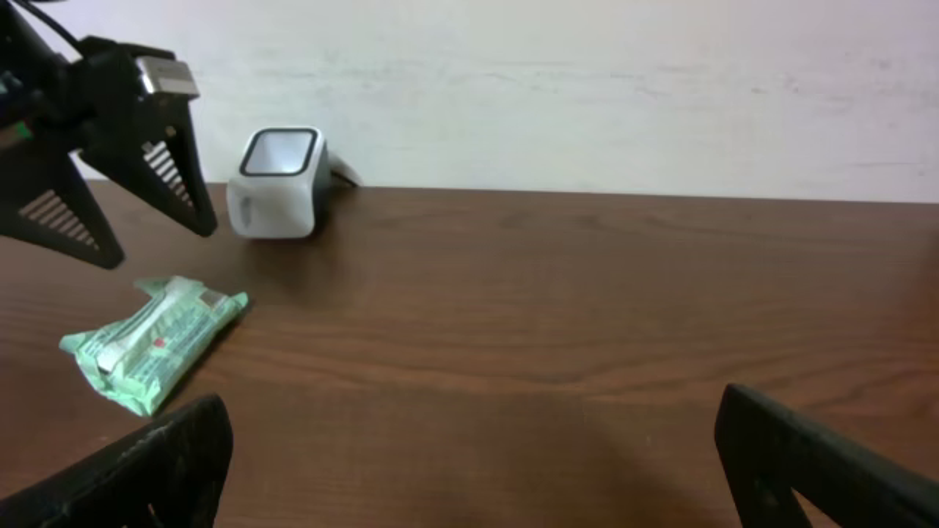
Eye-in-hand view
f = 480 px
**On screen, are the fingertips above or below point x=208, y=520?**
In the photo, the fingertips are above point x=208, y=520.

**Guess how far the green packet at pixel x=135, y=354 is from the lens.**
Looking through the camera, the green packet at pixel x=135, y=354 is about 29.6 centimetres away.

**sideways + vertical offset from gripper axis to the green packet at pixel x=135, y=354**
To line the gripper up with the green packet at pixel x=135, y=354 in its own frame, it should move 20.8 centimetres to the left and 10.5 centimetres down.

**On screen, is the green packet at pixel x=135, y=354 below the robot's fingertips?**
No.

